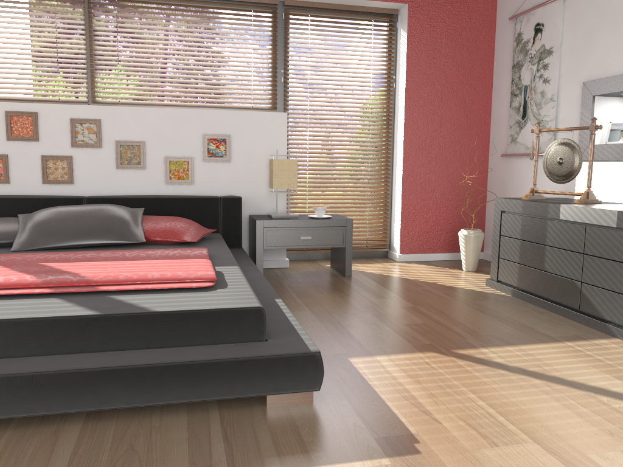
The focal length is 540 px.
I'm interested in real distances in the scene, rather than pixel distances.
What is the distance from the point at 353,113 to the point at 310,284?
1.70 meters

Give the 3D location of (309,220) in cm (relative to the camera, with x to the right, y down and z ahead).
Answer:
(-2, -9, 380)

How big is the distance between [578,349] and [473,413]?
3.02 feet

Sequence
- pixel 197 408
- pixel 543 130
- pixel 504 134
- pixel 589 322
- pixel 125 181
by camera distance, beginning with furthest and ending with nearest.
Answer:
pixel 504 134 > pixel 125 181 > pixel 543 130 > pixel 589 322 > pixel 197 408

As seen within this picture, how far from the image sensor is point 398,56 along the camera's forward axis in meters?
4.53

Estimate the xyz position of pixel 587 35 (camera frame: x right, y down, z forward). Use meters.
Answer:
(1.80, -1.29, 3.53)

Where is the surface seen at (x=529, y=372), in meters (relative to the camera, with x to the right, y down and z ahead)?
(0.86, 0.55, 2.14)

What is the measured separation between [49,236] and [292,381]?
6.39 ft

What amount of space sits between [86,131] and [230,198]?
1104 millimetres

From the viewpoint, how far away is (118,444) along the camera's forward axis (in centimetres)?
155

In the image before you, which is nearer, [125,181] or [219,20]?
[125,181]

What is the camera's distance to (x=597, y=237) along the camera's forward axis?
272cm

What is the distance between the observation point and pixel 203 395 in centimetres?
172

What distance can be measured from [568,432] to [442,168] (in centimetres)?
316

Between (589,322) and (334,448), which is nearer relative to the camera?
(334,448)

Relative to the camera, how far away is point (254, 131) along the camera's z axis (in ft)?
13.4

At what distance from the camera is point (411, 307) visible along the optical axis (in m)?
3.09

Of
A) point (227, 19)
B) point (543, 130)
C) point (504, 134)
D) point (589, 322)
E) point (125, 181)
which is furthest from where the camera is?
point (504, 134)

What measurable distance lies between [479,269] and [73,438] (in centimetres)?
342

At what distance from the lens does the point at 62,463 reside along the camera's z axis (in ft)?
4.76

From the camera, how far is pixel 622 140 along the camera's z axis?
338cm

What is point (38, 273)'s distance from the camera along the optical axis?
2.13 m

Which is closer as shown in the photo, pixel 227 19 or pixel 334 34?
pixel 227 19
